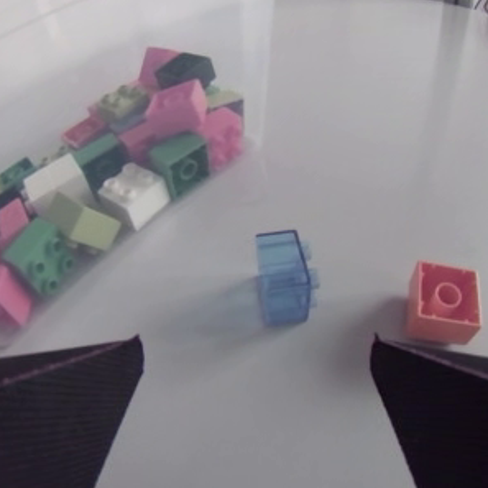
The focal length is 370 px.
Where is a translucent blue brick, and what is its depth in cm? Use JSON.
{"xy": [288, 280], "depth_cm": 15.4}
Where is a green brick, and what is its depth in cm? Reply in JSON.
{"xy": [178, 155], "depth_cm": 20.7}
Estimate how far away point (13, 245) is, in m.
0.148
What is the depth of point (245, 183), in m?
0.239
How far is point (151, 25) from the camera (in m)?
0.136
